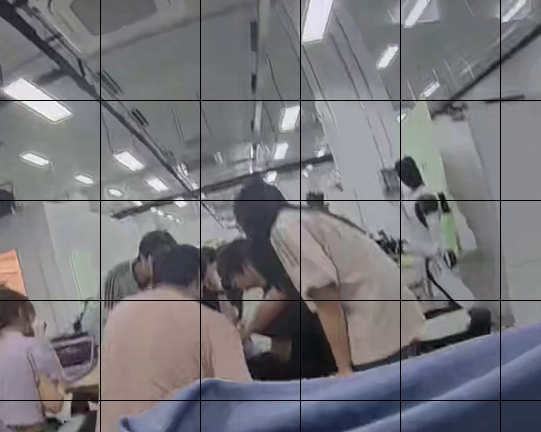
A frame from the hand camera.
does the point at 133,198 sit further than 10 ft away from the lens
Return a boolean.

True

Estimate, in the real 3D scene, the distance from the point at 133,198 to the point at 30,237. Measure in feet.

Around 6 ft

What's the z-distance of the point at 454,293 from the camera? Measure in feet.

Around 9 ft

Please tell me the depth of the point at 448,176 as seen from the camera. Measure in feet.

Around 11 ft

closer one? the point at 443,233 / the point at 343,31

The point at 443,233

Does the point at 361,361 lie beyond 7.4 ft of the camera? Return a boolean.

False

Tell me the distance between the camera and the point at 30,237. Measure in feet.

Around 17 ft

